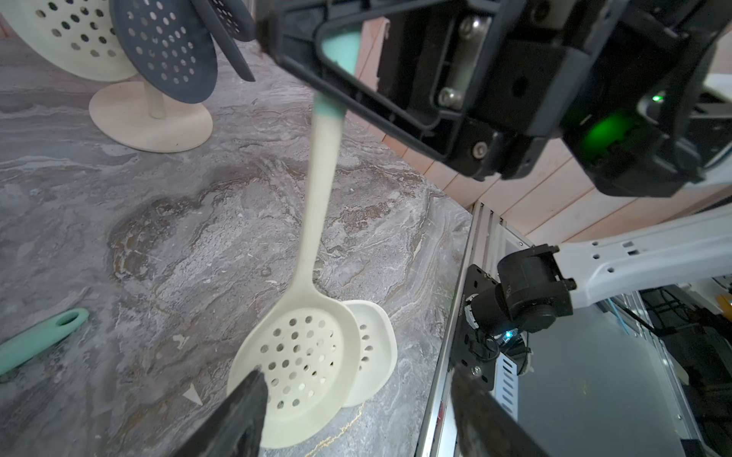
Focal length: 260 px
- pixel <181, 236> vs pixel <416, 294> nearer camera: Pixel <181, 236>
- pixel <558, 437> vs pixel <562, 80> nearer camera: Pixel <562, 80>
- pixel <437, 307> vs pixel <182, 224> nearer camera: Pixel <182, 224>
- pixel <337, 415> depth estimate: 10.4 in
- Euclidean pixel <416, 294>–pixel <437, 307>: 1.5 in
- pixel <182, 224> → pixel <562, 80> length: 13.9 in
